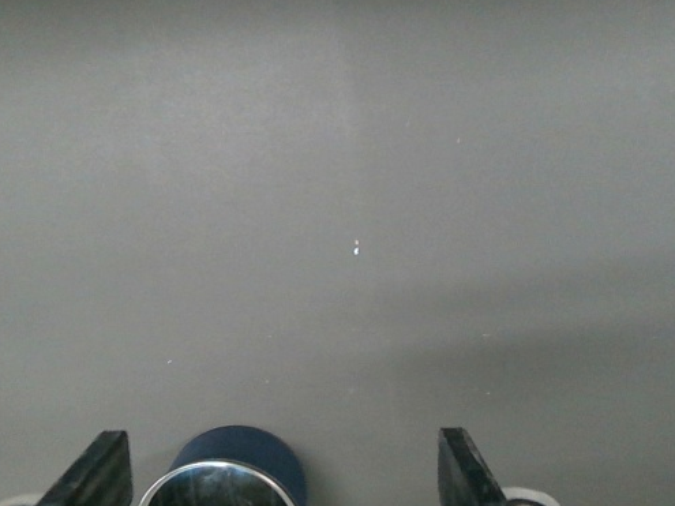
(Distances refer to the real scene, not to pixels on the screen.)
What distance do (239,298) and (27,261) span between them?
9.22 inches

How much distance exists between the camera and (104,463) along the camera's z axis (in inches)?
5.19

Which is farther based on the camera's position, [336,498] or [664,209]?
[336,498]

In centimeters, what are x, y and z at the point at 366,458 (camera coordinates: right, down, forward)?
(3.2, 23.0, 58.5)

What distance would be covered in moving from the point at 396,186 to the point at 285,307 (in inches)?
6.74

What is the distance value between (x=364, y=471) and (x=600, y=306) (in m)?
0.310

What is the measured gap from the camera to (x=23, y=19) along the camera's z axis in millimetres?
521

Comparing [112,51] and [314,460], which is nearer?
[112,51]

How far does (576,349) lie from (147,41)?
0.542 meters

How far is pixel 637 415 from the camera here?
22.51 inches

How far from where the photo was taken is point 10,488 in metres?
0.599

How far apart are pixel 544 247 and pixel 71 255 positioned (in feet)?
1.633

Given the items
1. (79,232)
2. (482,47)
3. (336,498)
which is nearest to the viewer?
(482,47)

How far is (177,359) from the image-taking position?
0.572 meters

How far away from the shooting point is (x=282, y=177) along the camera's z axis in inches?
21.27

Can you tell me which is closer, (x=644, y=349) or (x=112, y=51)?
(x=112, y=51)

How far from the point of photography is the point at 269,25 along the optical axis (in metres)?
0.518

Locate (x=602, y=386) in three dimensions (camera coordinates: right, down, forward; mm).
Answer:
(282, 143, 568)

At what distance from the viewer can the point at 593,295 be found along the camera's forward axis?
1.816ft

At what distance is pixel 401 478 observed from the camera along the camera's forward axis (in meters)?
0.587

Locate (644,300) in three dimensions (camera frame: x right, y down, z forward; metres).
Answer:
(0.317, 0.050, 0.553)

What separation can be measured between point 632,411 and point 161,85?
60.0 centimetres

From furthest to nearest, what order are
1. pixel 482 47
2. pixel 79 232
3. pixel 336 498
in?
1. pixel 336 498
2. pixel 79 232
3. pixel 482 47
